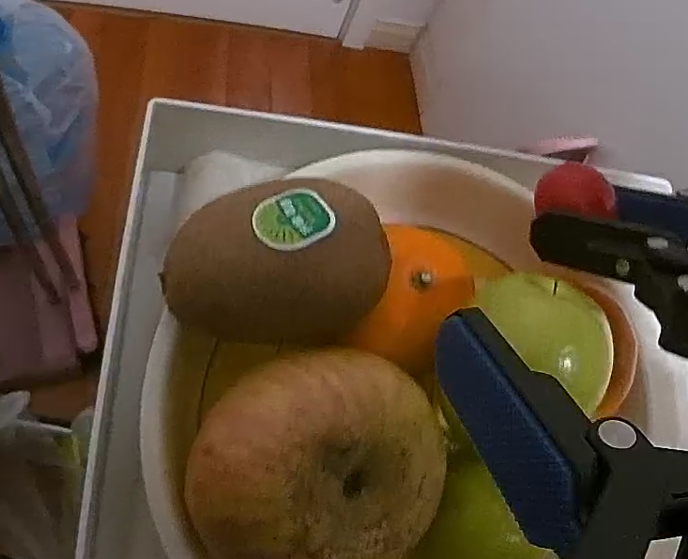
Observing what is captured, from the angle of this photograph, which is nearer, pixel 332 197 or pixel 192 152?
pixel 332 197

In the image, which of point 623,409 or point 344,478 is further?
point 623,409

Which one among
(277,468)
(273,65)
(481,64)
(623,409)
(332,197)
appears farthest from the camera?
(273,65)

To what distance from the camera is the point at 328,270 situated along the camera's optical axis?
0.15 m

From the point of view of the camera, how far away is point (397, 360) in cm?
17.9

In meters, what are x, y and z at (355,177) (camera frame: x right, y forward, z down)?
(0.004, 0.212, -0.037)

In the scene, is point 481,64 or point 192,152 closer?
point 192,152

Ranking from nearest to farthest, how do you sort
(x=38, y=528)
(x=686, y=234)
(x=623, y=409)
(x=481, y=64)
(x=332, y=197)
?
(x=332, y=197) < (x=686, y=234) < (x=623, y=409) < (x=38, y=528) < (x=481, y=64)

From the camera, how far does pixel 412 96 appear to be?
1301 mm

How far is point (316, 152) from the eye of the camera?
0.22 metres

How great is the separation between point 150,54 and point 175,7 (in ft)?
0.45

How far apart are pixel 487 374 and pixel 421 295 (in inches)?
3.28

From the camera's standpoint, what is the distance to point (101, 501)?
15.5 cm

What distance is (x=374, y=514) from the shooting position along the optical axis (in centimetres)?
14.0

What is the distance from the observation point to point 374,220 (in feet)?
0.53

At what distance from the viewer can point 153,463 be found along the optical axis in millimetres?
148

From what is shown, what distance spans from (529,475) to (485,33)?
1066 millimetres

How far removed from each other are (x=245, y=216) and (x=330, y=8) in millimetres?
1202

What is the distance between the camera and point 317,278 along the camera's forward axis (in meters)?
0.15

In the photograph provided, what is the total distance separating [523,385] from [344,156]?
0.14 m

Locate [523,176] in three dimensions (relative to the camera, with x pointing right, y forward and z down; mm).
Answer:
(81, 246, -42)

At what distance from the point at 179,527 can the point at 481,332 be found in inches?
3.82

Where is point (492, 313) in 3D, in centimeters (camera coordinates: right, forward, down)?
(4.0, 15.1, 1.0)
